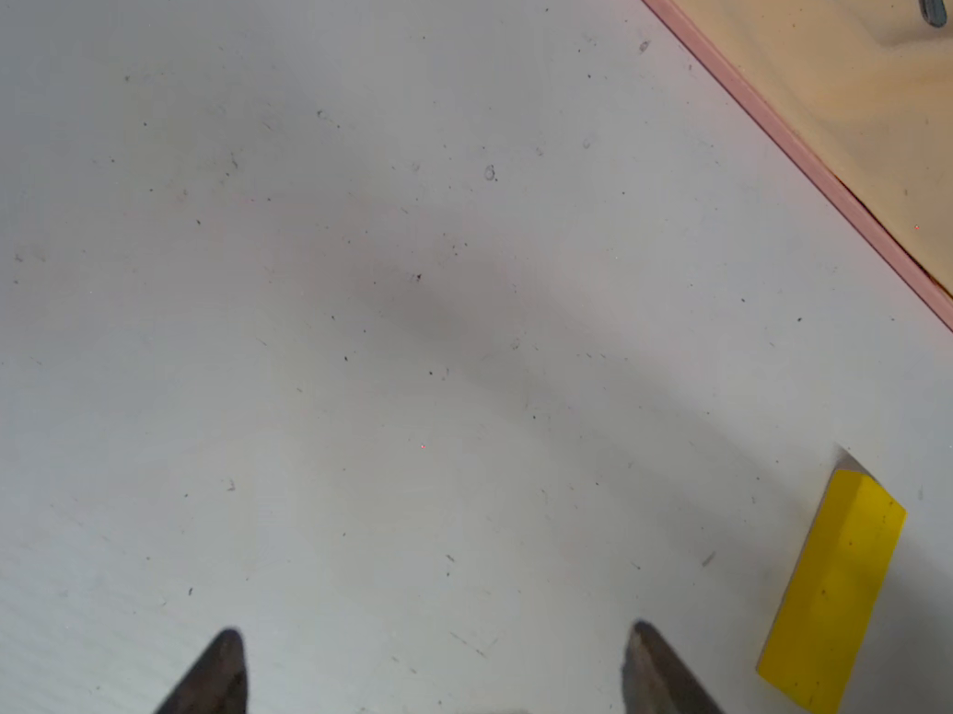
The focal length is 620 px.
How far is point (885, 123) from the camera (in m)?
0.290
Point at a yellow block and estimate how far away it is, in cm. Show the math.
Position in the image: (829, 603)
Opposite edges: (793, 699), (872, 479)
Apparent size = √((872 - 793)² + (699 - 479)²) = 234 px
True size ≈ 9.0 cm
Depth = focal length · true size / apparent size = 620 · 9.0 / 234 = 23.8 cm
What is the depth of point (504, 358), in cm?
22.5
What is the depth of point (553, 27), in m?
0.245
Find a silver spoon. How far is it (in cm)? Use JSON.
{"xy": [933, 8], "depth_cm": 31.6}
